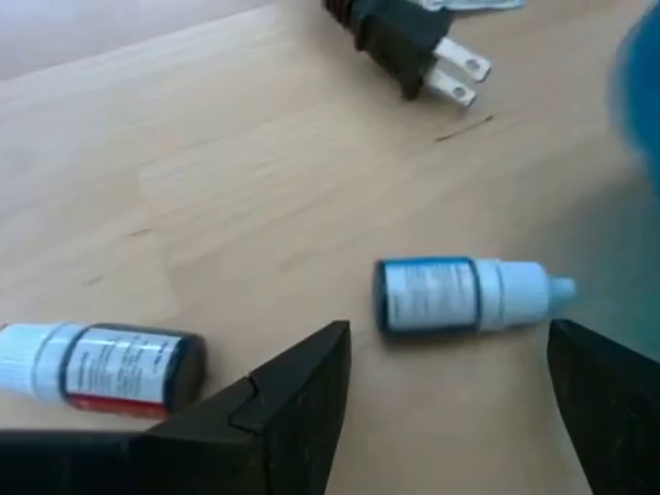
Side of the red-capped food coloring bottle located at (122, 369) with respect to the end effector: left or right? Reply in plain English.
To bring the tool in line with the red-capped food coloring bottle, nudge it left.
